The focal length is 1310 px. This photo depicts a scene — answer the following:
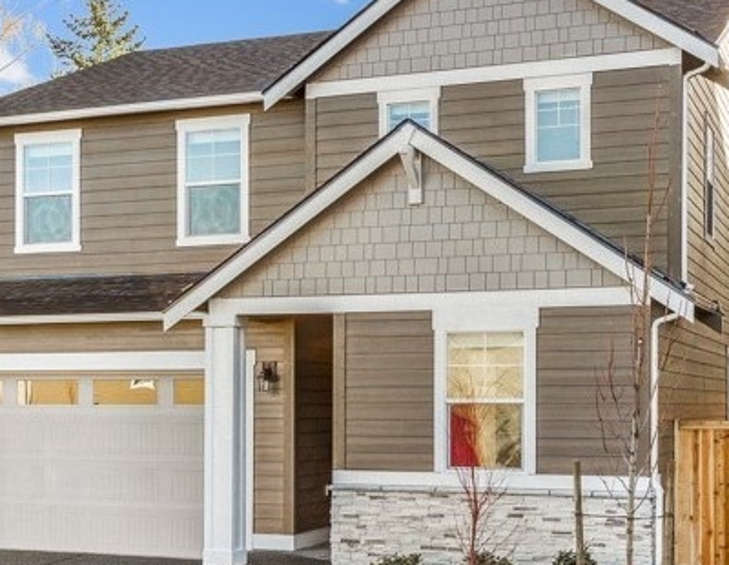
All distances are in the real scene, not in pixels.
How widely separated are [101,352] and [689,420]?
705 centimetres

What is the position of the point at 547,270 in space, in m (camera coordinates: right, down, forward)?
(1.75, -0.11, 12.64)

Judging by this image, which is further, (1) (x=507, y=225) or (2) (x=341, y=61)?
(2) (x=341, y=61)

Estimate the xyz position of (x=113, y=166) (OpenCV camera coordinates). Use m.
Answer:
(-3.29, -1.52, 17.16)

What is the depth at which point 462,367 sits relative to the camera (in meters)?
13.1

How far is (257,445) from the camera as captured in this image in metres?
15.6

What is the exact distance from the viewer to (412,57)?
15159mm

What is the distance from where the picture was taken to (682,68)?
14.2 metres

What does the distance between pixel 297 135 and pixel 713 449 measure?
6.22 m

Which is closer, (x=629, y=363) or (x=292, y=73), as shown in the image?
(x=629, y=363)

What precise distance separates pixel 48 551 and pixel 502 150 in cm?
752

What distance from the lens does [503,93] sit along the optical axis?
14.8 metres

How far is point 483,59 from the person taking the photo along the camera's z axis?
14.9m

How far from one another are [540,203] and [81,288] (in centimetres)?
679

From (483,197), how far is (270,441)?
4.50m

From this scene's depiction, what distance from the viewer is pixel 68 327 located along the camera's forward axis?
1627cm

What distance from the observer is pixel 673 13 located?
15.8 metres

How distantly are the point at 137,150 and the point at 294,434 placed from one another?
14.5ft

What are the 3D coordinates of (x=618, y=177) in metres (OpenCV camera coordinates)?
(2.73, -1.12, 14.25)

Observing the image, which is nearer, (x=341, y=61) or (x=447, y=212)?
(x=447, y=212)

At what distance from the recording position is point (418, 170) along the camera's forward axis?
13.0 meters
